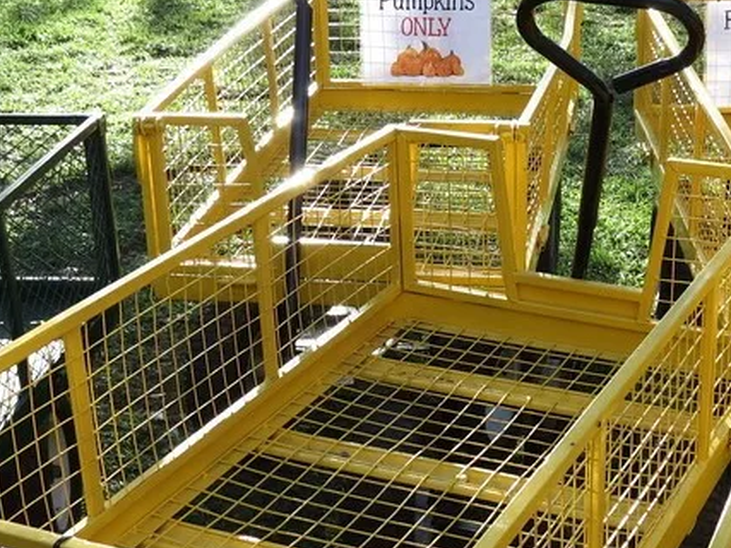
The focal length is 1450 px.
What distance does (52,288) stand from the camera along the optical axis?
4.79 m

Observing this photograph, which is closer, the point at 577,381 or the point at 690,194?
the point at 577,381

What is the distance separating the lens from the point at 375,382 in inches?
153

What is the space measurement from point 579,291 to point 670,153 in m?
1.66

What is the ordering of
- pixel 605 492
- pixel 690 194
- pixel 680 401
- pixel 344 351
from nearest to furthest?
pixel 605 492, pixel 680 401, pixel 344 351, pixel 690 194

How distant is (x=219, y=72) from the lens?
537 centimetres

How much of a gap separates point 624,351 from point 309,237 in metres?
1.23

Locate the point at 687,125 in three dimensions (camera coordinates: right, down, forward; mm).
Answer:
(1149, -529, 5150)

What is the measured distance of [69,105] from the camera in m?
8.85

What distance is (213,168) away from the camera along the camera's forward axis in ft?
16.5

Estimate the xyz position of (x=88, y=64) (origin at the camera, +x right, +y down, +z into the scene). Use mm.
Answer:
(-1797, -1357, 9615)

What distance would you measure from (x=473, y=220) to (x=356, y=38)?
228cm

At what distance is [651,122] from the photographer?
5.89 m

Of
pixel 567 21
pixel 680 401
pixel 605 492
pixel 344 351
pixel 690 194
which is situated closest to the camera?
pixel 605 492

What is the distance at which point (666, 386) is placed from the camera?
3117 mm

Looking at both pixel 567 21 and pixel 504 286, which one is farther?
pixel 567 21

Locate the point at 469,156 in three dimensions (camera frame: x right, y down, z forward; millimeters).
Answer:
(412, -461, 5713)

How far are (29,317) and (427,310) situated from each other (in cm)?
131

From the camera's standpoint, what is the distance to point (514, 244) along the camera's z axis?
4.11 metres

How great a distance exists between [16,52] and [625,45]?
13.2 feet

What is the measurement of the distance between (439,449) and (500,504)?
1.13 feet

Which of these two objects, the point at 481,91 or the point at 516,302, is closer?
the point at 516,302

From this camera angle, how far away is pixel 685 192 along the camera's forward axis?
4950 mm
